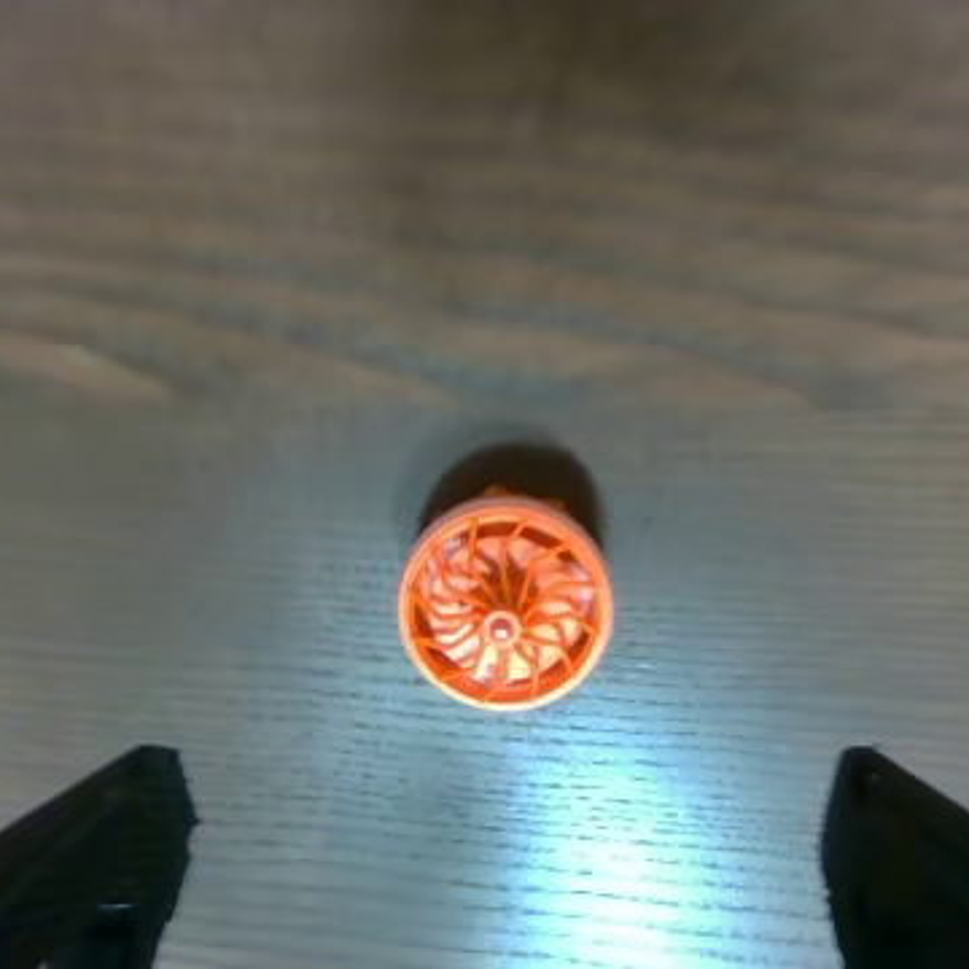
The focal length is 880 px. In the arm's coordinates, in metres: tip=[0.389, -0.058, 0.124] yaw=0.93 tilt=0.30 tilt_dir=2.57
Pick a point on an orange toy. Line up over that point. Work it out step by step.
Orange toy: at (504, 582)
Spot straight below the gripper: (496, 555)
Offset right in the image ≈ 0.002 m
Offset up in the image ≈ -0.006 m
Image right, in the arm's axes = (cos(yaw), sin(yaw)) = (cos(0.93), sin(0.93)) = (0.598, 0.802)
Image up, in the arm's axes = (-sin(yaw), cos(yaw)) = (-0.802, 0.598)
Move = offset right × image right + offset up × image up = 0.002 × (0.598, 0.802) + (-0.006) × (-0.802, 0.598) = (0.006, -0.002) m
Target = tip + move = (0.389, -0.058) + (0.006, -0.002) = (0.395, -0.060) m
Distance to move = √(0.006² + (-0.002)²) = 0.006 m
Already lined up (within 0.02 m)? 0.006 < 0.02, so yes
